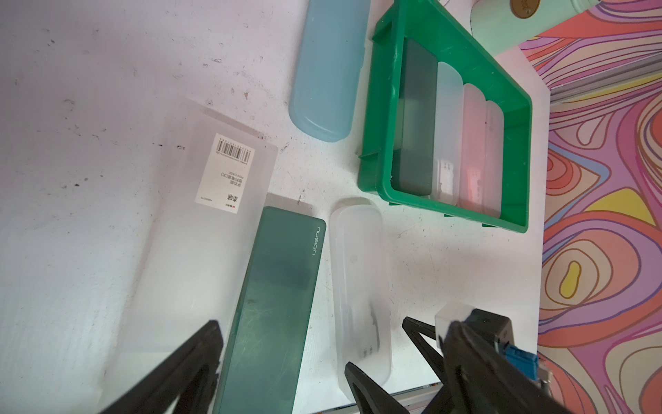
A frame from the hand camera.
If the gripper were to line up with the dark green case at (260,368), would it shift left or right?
Left
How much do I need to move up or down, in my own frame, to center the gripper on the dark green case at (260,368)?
13.0 centimeters down
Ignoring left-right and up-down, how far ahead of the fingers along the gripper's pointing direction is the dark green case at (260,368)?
6.1 centimeters
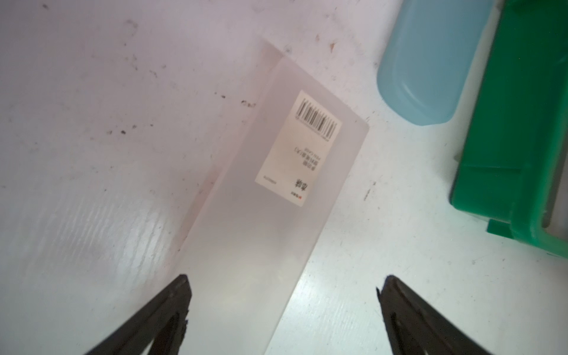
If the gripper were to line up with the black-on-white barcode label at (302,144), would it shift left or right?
Right
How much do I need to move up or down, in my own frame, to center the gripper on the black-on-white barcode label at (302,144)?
5.0 centimeters up
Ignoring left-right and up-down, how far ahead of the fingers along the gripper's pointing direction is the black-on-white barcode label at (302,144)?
4.8 centimeters
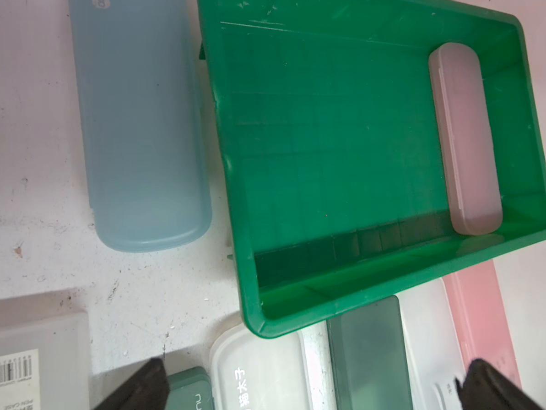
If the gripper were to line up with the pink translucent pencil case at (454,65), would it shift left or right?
Right
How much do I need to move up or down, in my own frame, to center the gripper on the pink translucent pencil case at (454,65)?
6.0 centimeters up
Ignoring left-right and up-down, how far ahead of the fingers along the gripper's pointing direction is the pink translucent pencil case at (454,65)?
33.0 centimeters
